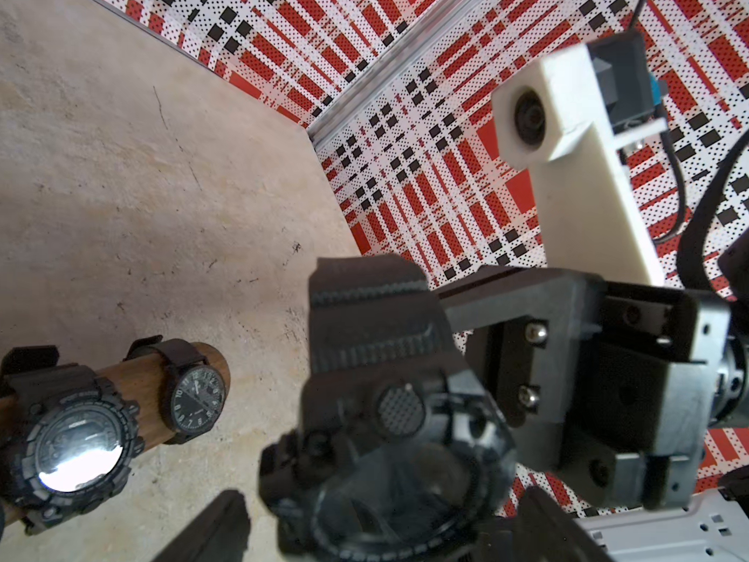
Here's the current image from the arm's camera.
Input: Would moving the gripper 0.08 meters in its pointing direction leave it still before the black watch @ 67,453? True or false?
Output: False.
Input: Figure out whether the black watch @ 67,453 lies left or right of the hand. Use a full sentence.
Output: In the photo, the black watch @ 67,453 is found to the left of the gripper.
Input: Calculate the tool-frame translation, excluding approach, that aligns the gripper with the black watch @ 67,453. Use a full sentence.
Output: To center the black watch @ 67,453 on the tool axis, the gripper moves 0.135 meters left and 0.038 meters down.
